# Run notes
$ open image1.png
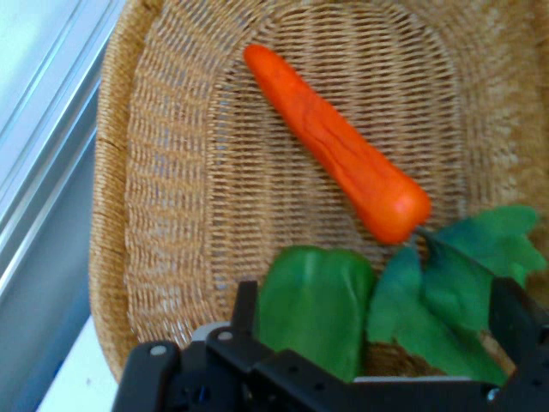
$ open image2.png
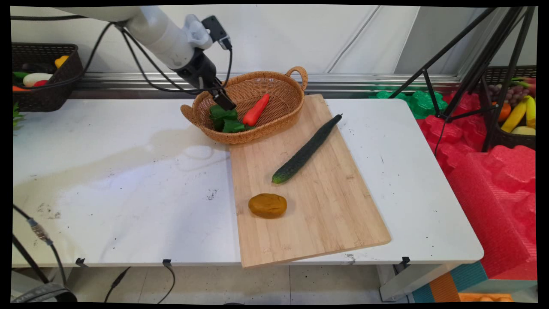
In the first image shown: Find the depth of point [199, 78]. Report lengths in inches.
14.7 inches
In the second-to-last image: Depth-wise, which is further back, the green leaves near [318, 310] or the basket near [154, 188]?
the basket
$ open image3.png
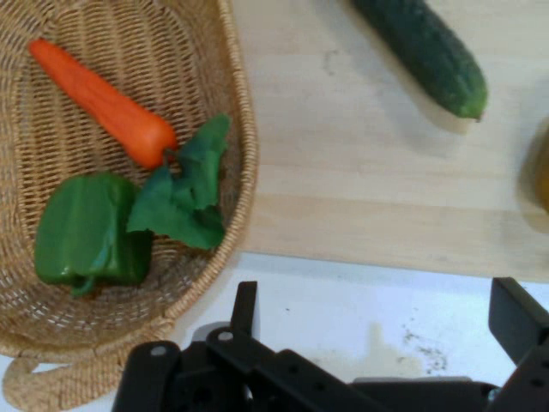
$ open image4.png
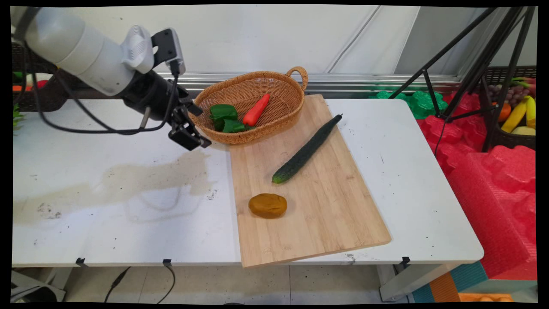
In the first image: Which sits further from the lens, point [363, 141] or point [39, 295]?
point [39, 295]
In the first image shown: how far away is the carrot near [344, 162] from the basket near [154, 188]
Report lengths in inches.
5.0 inches
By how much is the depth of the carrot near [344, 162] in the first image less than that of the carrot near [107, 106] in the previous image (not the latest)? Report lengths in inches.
3.6 inches
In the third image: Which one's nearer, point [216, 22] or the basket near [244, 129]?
the basket near [244, 129]
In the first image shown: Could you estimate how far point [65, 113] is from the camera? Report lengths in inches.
17.6 inches
